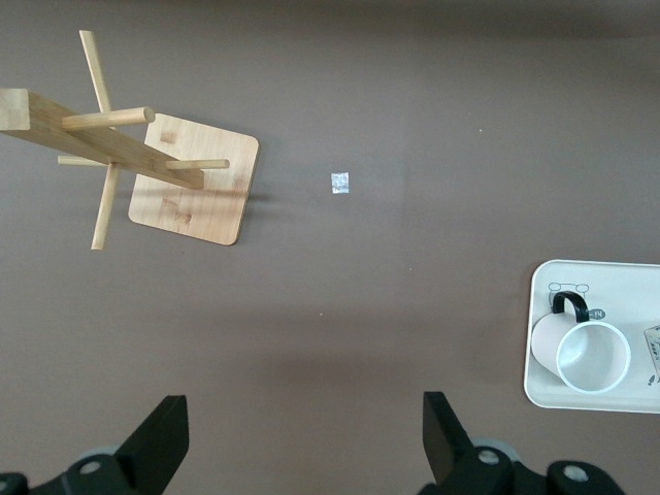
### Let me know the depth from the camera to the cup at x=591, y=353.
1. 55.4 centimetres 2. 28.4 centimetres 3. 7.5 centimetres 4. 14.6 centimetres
1

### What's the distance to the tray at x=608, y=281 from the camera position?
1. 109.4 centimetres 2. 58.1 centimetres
2

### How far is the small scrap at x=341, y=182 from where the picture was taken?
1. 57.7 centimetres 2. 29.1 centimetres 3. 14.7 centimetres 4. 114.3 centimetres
1

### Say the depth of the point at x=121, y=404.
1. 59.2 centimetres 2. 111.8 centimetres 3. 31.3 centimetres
1

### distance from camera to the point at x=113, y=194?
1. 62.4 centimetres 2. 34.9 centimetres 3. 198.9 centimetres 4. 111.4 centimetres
2

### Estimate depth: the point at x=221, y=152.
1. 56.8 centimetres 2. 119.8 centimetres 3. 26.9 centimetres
1

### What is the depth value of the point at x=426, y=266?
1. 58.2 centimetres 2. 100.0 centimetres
1

